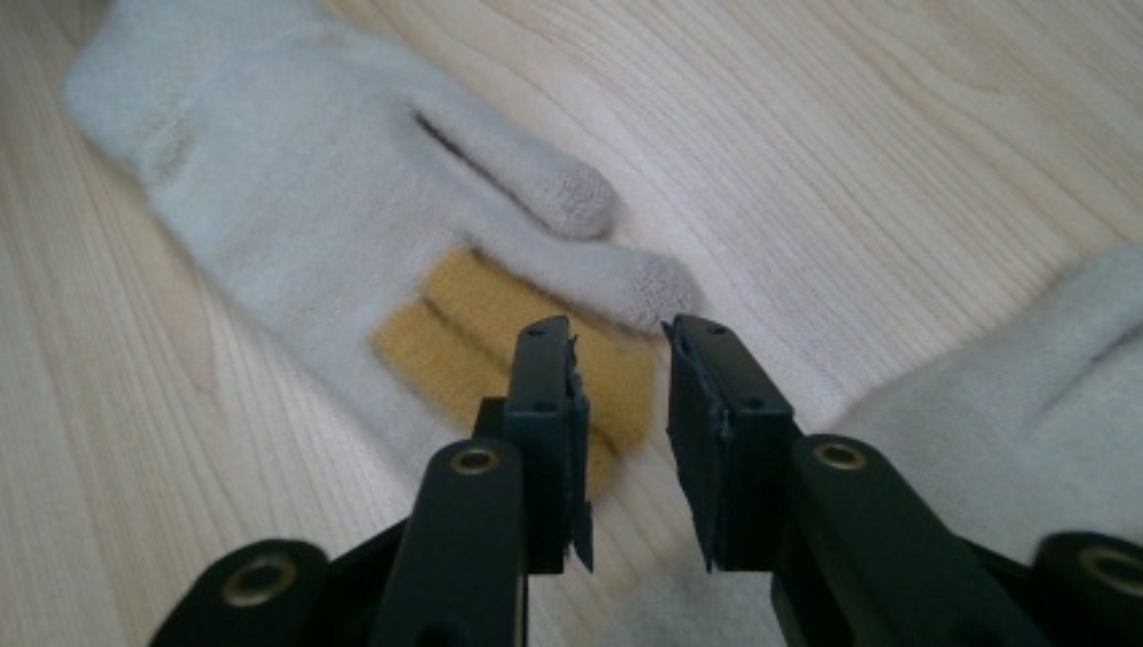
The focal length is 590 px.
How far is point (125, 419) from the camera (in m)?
0.157
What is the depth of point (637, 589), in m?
0.136
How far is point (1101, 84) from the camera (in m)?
0.168
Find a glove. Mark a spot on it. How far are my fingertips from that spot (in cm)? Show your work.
Where the fingertips would meet: pixel (616, 357), depth ≈ 11.2 cm
Glove: pixel (338, 179), depth ≈ 16.3 cm
Forward = object depth - fingertip depth = 16.3 - 11.2 = 5.1 cm
Right of the fingertips ≈ -7.3 cm
Down from the fingertips ≈ -4.7 cm
Total distance = sqrt(forward^2 + right^2 + down^2) = sqrt(5.1^2 + (-7.3)^2 + (-4.7)^2) = 10.1 cm
